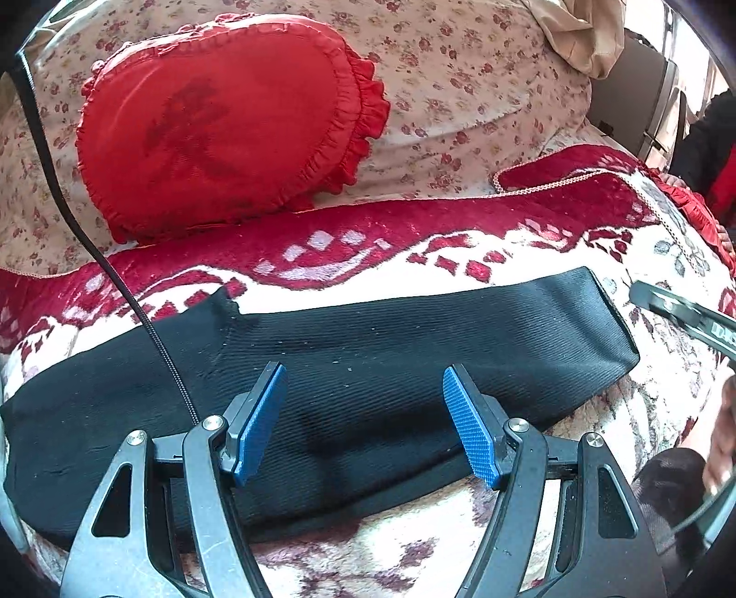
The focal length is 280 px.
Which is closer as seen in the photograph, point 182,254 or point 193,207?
point 182,254

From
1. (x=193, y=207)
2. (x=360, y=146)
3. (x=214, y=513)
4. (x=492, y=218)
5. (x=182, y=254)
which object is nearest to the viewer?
(x=214, y=513)

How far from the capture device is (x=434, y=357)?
164 millimetres

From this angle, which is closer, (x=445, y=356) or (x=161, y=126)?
(x=445, y=356)

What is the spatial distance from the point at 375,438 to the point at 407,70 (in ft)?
1.749

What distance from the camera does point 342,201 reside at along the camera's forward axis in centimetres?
39.7

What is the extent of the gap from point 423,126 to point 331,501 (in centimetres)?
48.4

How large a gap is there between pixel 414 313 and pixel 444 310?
0.071ft

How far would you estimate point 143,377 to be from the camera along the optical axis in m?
0.131

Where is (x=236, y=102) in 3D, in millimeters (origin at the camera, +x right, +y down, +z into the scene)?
(-136, -211, 223)

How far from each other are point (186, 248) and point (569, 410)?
36.8cm

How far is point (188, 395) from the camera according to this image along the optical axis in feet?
0.419

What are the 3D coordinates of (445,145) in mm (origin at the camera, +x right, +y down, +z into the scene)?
(136, -263, 413)

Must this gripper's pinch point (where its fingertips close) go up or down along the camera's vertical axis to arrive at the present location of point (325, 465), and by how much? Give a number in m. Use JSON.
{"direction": "down", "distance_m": 0.048}

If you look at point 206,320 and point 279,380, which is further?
point 206,320

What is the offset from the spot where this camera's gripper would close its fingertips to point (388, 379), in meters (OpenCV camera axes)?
(0.013, 0.007, 0.016)

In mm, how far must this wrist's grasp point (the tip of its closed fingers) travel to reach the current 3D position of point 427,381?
40

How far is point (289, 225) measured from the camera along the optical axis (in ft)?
0.922

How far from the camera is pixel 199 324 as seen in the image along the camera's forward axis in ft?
0.520

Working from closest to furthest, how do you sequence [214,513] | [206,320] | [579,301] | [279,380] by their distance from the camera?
[214,513]
[279,380]
[206,320]
[579,301]

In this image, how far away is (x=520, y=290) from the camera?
0.200 m

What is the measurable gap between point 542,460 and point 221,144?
34.8 cm

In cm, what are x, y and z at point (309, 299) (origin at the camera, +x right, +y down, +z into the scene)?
(-4.2, -0.1, 21.4)

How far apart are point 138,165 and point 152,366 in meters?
0.243

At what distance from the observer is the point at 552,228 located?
1.016 feet

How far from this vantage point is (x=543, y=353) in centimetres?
17.0

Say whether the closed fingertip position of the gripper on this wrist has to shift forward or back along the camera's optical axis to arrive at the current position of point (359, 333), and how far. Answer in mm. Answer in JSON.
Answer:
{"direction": "forward", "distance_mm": 37}
